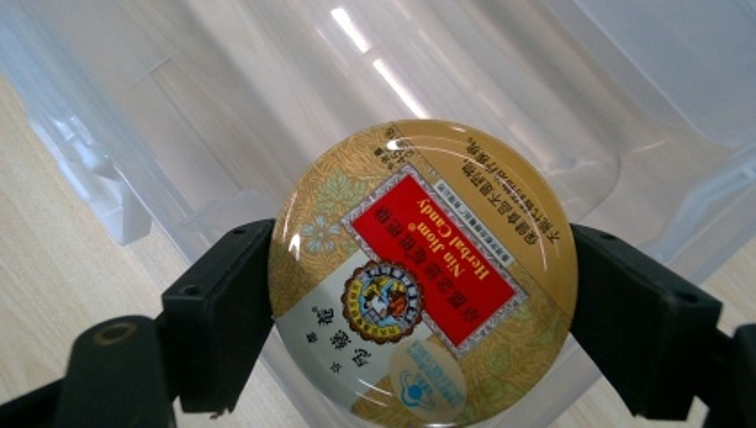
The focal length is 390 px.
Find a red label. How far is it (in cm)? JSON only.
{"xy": [405, 227], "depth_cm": 8.1}
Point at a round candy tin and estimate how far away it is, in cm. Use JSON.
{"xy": [423, 266], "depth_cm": 8.1}
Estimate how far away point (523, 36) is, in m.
0.223
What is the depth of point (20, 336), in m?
0.196
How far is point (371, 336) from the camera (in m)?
0.081
